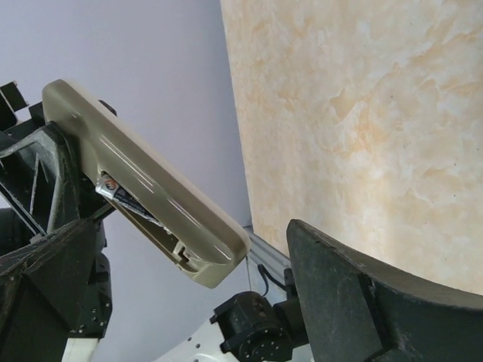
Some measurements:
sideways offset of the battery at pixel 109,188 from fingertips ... Left 38 millimetres.
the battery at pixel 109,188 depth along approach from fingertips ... 19 millimetres.
